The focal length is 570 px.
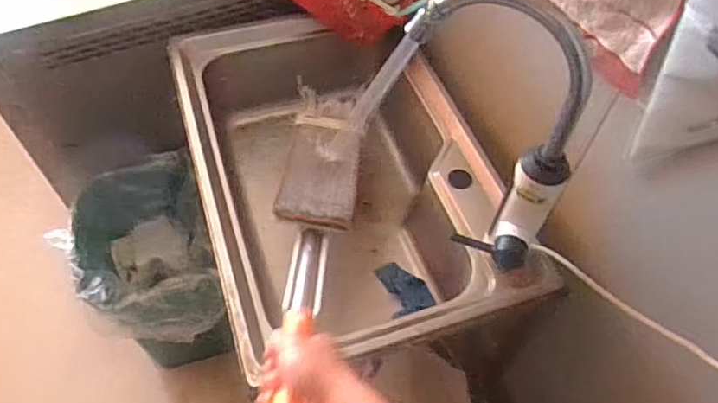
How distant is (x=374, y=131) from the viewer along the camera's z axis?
1.148m

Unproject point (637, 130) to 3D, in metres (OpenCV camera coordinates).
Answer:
(0.333, -0.086, 0.680)

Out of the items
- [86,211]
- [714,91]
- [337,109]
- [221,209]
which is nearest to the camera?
[714,91]

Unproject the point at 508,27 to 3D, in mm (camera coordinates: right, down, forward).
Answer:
(255, -298, 962)

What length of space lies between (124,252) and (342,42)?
0.702m

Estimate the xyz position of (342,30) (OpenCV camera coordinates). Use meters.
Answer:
(-0.033, -0.322, 1.057)

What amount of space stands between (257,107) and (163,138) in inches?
9.29

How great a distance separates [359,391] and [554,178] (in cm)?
34.0

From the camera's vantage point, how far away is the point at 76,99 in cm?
110.3

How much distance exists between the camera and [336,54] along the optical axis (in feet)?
3.612

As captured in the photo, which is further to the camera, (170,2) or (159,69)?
(159,69)

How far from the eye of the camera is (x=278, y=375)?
1.756ft

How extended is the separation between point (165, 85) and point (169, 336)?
20.14 inches

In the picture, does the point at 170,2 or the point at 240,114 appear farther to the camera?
the point at 240,114

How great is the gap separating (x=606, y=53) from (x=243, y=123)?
0.708 meters

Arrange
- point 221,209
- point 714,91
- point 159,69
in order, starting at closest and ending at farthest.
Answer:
point 714,91 → point 221,209 → point 159,69

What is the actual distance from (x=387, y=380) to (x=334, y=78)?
0.664 m

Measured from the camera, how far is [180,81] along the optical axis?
0.975 meters

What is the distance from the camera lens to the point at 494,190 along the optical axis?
0.881 metres

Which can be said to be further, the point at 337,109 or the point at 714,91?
the point at 337,109

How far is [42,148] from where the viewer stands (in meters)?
1.136

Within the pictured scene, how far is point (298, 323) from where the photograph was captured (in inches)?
23.71

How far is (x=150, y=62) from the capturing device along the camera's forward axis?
1.108m
